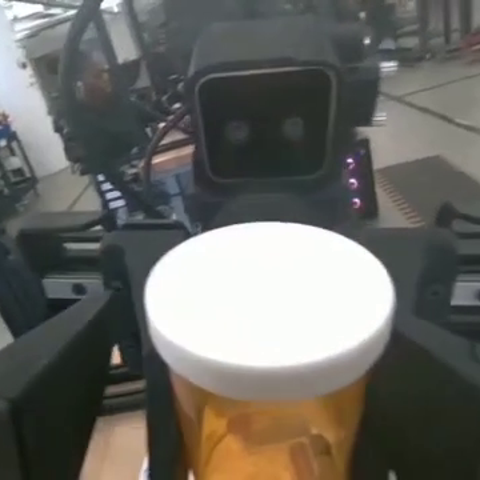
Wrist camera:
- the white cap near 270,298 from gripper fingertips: 43 mm
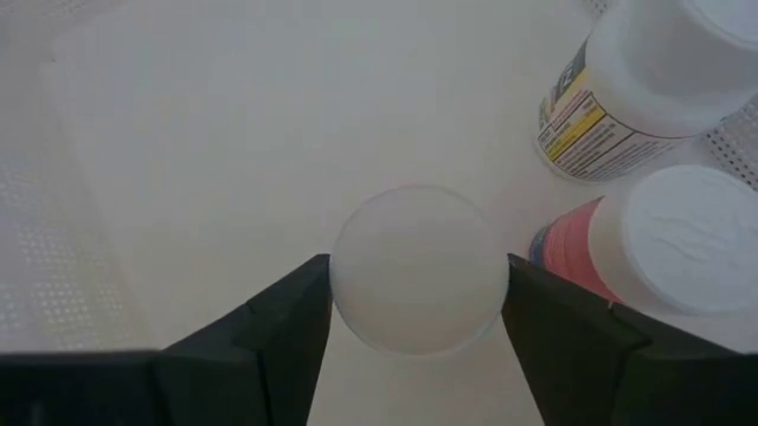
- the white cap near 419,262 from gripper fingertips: 15 mm
